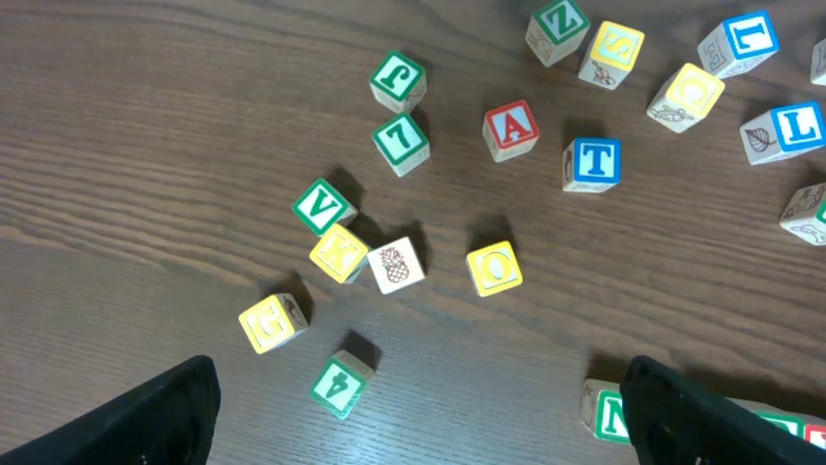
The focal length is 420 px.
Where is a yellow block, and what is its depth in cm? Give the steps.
Pixel: (617, 39)
Edges: (595, 38), (638, 53)
Apparent size = sqrt((638 - 595)^2 + (53 - 38)^2) = 46 px
Real size ≈ 3.0 cm
Depth = focal length * real size / apparent size = 420 * 3.0 / 46 = 27.4 cm
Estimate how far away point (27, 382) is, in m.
0.32
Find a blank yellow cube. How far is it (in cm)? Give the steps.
Pixel: (274, 322)
Edges: (248, 336), (297, 307)
Apparent size = sqrt((297 - 248)^2 + (336 - 307)^2) = 57 px
Real size ≈ 3.7 cm
Depth = focal length * real size / apparent size = 420 * 3.7 / 57 = 27.3 cm
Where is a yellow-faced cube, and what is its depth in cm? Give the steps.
Pixel: (492, 262)
Edges: (471, 276), (516, 261)
Apparent size = sqrt((516 - 471)^2 + (276 - 261)^2) = 47 px
Real size ≈ 3.1 cm
Depth = focal length * real size / apparent size = 420 * 3.1 / 47 = 27.7 cm
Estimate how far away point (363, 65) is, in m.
0.33
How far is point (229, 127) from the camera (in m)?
0.33
